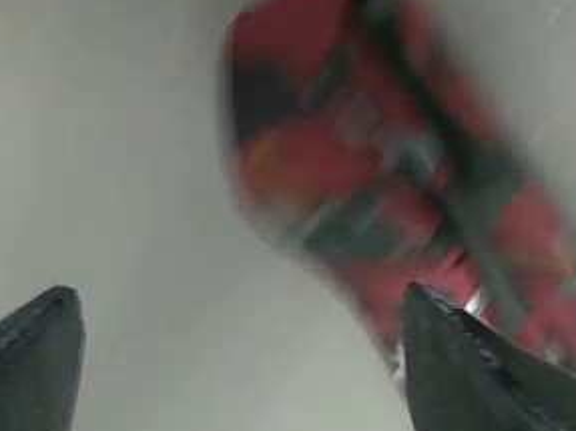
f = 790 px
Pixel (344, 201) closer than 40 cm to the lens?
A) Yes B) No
A
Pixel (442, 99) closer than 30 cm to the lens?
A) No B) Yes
B
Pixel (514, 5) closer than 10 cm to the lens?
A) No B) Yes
A
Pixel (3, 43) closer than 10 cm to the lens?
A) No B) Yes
A
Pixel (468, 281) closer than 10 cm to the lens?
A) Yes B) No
B
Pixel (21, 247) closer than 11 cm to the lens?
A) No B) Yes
A
